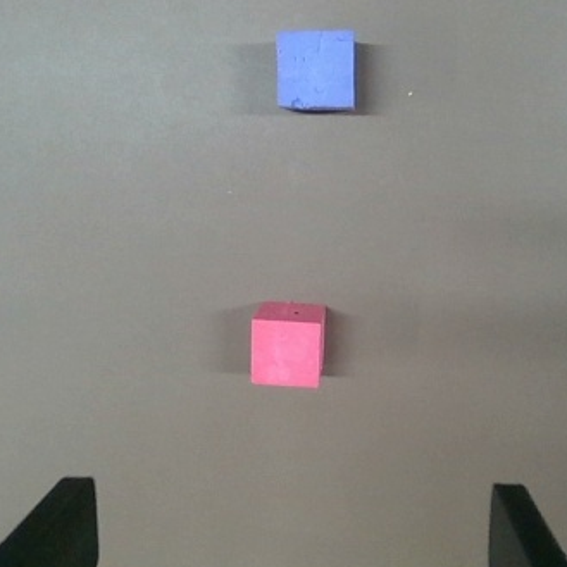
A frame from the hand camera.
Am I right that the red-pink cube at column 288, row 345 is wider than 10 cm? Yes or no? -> no
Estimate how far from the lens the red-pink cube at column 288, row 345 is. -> roughly 577 mm
